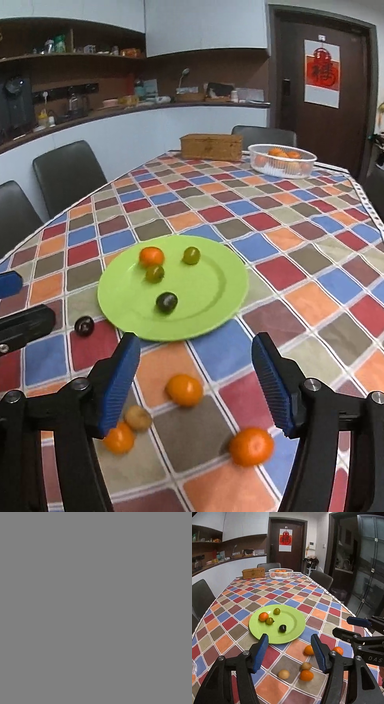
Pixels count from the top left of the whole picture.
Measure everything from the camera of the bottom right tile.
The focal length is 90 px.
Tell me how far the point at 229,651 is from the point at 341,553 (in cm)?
319.4

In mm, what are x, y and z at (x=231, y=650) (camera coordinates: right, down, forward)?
(-192, 138, 238)

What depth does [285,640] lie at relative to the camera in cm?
27.1

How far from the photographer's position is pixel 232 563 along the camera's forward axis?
153.4cm

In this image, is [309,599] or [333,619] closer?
[333,619]

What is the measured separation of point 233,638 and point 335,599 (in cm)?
63.2

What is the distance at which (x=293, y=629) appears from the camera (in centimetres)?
32.5

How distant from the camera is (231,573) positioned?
1.637m

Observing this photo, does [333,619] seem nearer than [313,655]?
No

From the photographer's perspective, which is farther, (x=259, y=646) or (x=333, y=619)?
(x=333, y=619)

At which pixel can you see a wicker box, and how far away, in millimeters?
(253, 573), 885 millimeters

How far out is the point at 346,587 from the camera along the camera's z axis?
7.182 feet

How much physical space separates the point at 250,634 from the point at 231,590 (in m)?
0.552

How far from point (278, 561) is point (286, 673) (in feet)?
8.154

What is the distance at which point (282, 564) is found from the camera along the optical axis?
2284mm

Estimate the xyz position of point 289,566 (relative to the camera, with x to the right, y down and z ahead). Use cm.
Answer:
(3.1, -116.2, 235.3)

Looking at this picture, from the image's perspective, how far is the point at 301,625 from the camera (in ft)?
1.095

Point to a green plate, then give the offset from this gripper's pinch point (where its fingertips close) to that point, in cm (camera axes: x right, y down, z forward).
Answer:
(295, 618), offset (2.7, 0.3, 24.8)

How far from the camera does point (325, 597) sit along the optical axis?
591 millimetres

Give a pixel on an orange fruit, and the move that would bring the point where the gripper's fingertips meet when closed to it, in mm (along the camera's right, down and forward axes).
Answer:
[263,616], offset (-96, -8, 214)
